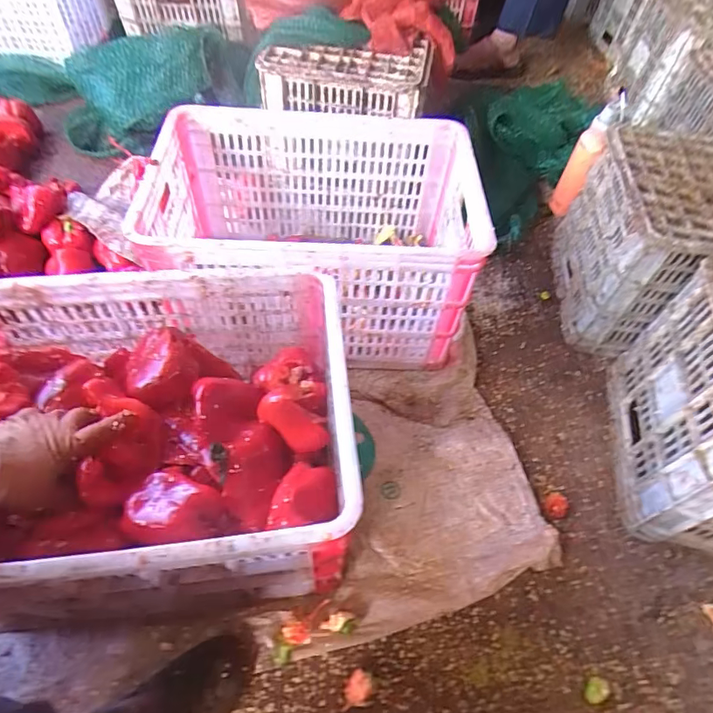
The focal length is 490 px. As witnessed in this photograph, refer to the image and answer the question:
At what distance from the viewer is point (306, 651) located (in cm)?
62.8

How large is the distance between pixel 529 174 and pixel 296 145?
0.69m

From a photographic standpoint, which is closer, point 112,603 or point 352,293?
point 112,603

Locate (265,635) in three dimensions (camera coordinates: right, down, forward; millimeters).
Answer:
(-119, 364, 626)

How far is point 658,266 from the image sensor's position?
31.14 inches

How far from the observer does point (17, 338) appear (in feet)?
2.16

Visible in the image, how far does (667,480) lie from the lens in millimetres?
691

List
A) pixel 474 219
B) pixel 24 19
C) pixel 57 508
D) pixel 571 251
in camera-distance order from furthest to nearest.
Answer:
1. pixel 24 19
2. pixel 571 251
3. pixel 474 219
4. pixel 57 508

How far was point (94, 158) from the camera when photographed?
1.15 meters

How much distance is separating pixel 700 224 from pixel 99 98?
1.25 m

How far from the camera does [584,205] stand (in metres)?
1.02

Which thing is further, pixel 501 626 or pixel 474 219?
pixel 474 219

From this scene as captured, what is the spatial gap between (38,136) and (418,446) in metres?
1.12

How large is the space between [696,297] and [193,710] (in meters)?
0.86

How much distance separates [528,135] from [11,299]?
121.5 cm

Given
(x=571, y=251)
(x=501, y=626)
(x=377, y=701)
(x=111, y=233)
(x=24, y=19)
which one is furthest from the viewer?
(x=24, y=19)

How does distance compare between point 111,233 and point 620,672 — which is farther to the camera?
point 111,233

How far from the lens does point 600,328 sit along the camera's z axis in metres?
0.91

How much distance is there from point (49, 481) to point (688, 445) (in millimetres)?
786

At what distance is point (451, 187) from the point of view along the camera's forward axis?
0.90 meters

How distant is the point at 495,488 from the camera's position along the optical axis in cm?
76.6

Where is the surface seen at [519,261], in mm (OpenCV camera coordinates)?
(368, -214, 1102)

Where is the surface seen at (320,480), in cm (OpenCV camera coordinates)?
(-4.3, 14.6, 57.3)
